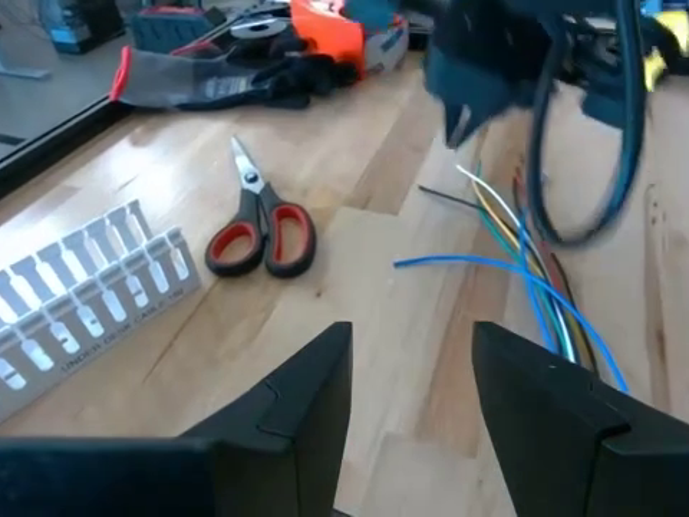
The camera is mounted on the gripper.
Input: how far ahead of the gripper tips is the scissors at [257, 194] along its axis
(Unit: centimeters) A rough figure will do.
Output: About 26 cm
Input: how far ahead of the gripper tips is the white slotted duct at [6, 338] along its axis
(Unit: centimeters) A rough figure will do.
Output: About 10 cm
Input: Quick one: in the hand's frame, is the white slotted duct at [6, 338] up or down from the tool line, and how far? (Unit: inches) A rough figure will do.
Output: Down: 2 in
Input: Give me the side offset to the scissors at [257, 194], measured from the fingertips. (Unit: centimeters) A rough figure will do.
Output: Left: 10 cm
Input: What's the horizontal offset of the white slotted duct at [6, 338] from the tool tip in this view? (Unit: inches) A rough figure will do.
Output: Left: 7 in
